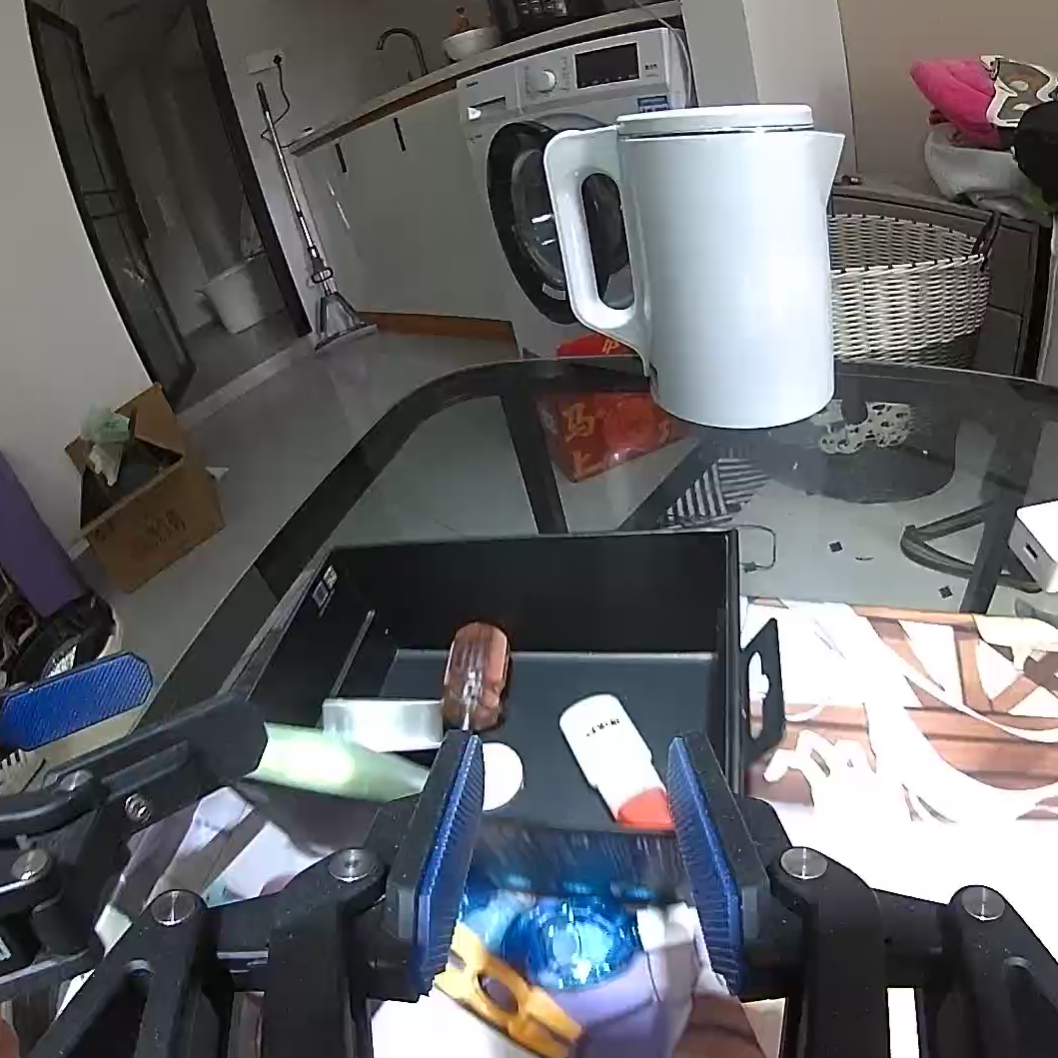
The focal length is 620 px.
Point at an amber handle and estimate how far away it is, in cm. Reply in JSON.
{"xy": [476, 674], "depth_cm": 25.4}
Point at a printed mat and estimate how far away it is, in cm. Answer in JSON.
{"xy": [946, 724], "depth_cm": 21.9}
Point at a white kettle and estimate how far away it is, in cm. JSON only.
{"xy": [707, 254], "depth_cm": 33.1}
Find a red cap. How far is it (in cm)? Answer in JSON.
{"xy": [646, 810], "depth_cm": 20.5}
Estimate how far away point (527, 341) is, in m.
1.485
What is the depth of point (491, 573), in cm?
25.5
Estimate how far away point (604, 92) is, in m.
0.871
